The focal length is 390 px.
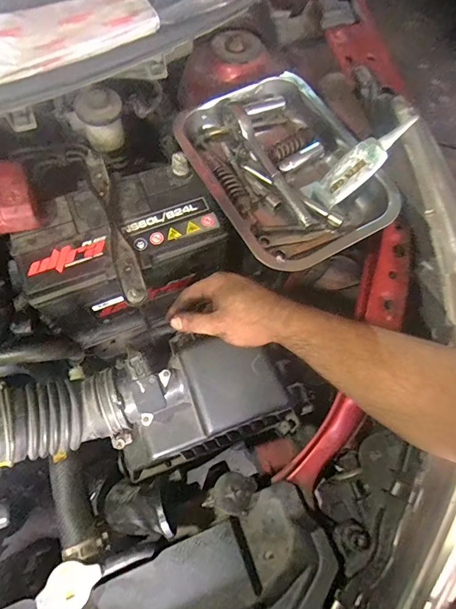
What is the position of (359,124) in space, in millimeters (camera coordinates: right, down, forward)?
(167, -229, 494)

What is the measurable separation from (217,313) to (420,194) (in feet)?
0.909

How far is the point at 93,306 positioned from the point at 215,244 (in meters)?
0.170

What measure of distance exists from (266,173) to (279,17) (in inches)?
8.48

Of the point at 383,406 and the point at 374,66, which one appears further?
the point at 374,66

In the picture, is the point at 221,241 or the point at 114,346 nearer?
the point at 221,241

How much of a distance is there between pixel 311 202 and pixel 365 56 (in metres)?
0.216

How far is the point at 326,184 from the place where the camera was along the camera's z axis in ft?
1.527

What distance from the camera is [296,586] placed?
0.395m

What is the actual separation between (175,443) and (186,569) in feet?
0.422

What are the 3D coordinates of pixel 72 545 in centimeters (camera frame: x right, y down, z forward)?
(-17.1, 26.6, 44.0)

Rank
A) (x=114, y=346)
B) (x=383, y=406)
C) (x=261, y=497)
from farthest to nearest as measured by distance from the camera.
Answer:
(x=114, y=346) → (x=261, y=497) → (x=383, y=406)

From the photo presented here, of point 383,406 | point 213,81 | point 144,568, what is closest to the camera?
point 383,406

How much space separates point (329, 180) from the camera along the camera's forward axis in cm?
46.3

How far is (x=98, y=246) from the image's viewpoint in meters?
0.438

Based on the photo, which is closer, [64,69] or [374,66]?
[64,69]

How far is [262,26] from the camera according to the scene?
526 mm

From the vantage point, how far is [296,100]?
504 mm

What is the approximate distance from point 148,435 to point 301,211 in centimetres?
30.5

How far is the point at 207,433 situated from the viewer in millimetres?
415

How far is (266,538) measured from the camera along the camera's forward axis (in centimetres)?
45.1

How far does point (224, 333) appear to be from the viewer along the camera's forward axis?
0.394m

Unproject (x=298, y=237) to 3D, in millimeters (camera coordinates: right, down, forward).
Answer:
(83, -78, 456)
